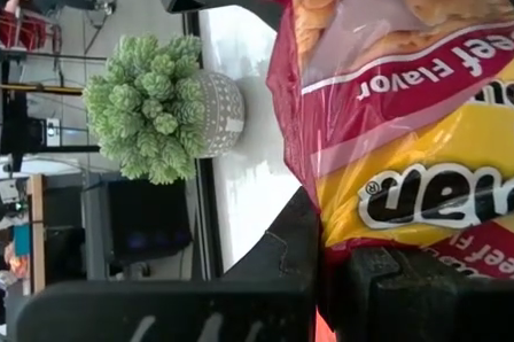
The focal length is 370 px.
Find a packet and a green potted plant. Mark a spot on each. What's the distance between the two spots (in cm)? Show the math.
Packet: pixel (457, 129), depth: about 7.5 cm
Green potted plant: pixel (164, 106), depth: about 33.2 cm
Gap across the image: about 14.9 cm
Depth gap = 33.2 - 7.5 = 25.7 cm
Straight-line distance = sqrt(gap across the image^2 + depth gap^2) = sqrt(14.9^2 + 25.7^2) = 29.7 cm
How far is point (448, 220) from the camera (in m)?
0.071
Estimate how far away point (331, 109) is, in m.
0.082
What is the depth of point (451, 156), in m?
0.073
